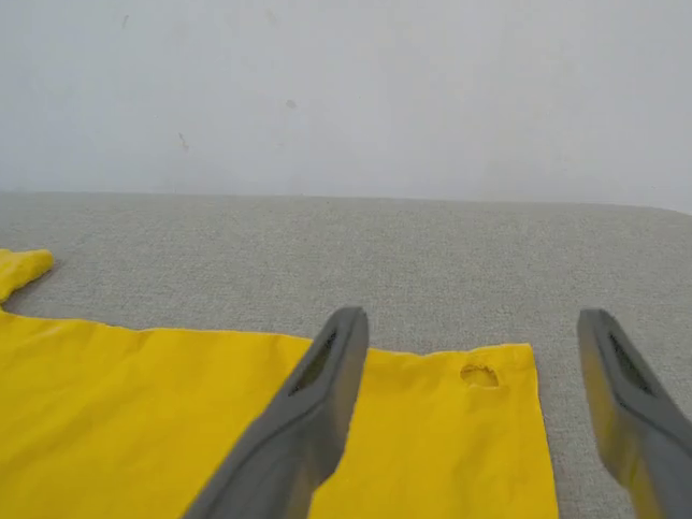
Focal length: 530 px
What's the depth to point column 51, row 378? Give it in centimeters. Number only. 30.3
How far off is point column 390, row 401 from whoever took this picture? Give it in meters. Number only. 0.272
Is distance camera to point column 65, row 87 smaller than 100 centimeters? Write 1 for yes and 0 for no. 1
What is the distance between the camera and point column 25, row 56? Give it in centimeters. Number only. 62.6
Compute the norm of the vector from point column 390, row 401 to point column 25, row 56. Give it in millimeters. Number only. 572
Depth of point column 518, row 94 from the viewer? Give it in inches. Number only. 22.1
